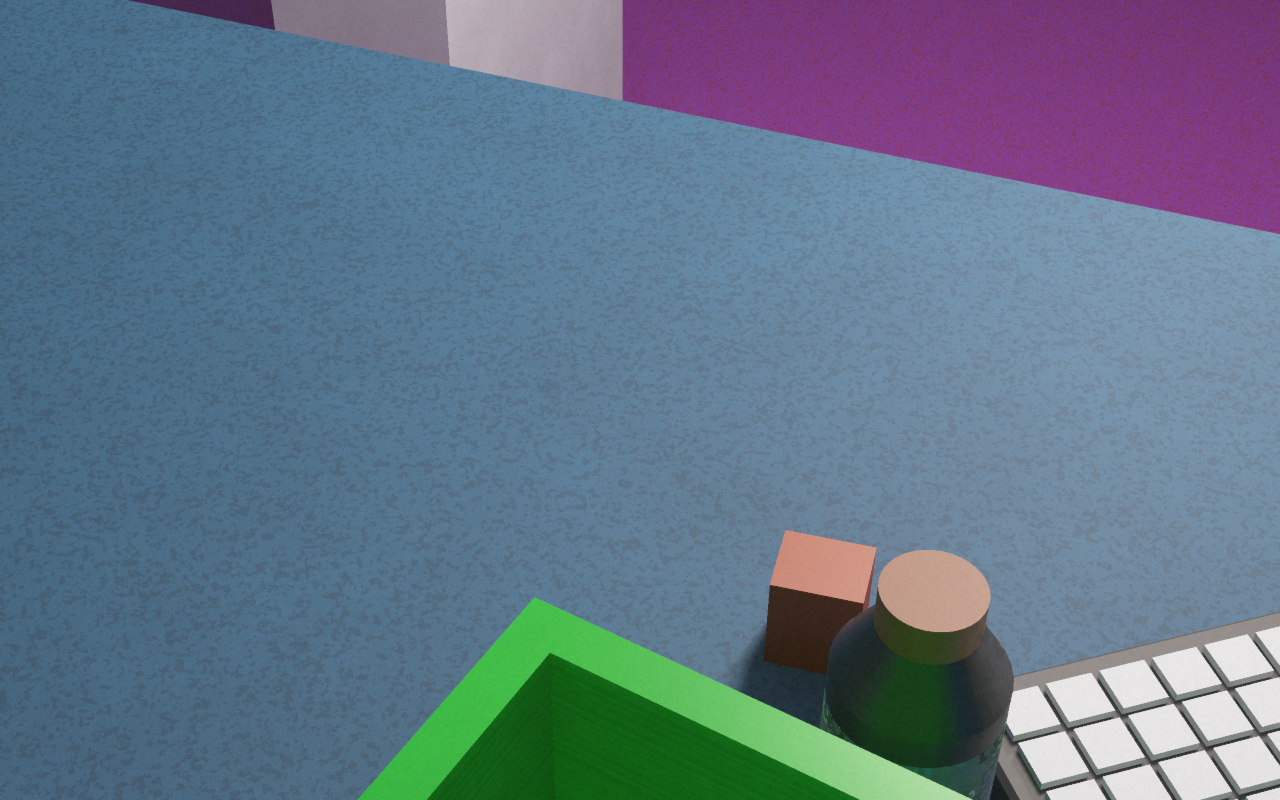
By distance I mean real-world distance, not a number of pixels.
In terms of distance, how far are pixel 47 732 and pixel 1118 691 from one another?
34.3 cm

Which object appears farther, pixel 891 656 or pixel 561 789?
pixel 891 656

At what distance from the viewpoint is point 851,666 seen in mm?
497

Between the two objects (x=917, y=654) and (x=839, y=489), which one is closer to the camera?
(x=917, y=654)

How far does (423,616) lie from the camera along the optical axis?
61.9 cm

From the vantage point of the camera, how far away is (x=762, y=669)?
0.602 meters

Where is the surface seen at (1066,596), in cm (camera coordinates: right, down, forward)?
(14.8, 6.8, 62.8)

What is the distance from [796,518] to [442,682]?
0.474 ft

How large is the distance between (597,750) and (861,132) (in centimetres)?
175.9

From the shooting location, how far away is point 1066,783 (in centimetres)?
55.1

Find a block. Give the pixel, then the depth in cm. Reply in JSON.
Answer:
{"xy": [814, 598], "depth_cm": 57.9}

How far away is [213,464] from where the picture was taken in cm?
67.5

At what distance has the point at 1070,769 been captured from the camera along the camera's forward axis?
55.1 centimetres

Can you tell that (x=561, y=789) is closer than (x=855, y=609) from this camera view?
Yes

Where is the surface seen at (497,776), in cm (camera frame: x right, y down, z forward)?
(-3.0, 8.0, 38.3)

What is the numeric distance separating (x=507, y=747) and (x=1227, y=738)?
279 mm

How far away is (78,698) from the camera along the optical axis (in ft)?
1.937

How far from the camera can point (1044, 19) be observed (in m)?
2.293
